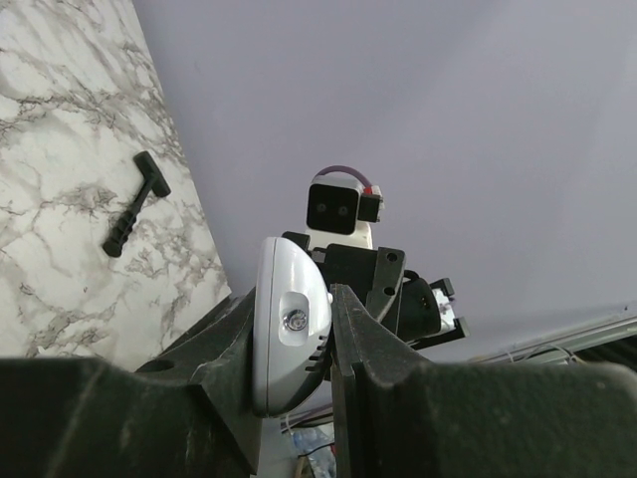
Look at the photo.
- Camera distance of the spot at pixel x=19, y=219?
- About 33.6 cm
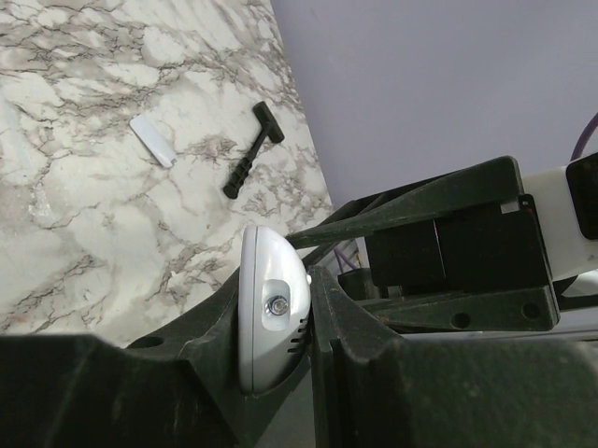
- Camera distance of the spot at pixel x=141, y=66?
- About 40.6 cm
